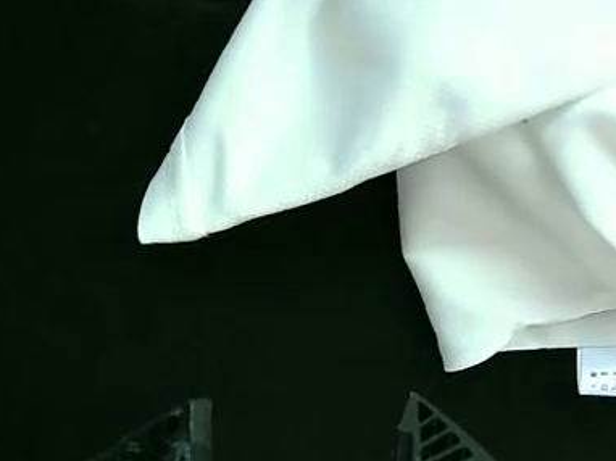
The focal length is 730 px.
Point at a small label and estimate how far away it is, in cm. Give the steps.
Pixel: (600, 373)
Endpoints: (603, 347), (603, 395)
Span in pixels = 395 - 347 = 48 px
Actual span: about 1.7 cm
Distance = focal length * actual span / span in pixels = 730 * 1.7 / 48 = 25.9 cm
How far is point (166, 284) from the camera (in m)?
0.231
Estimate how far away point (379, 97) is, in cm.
18.0
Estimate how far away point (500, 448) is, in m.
0.260
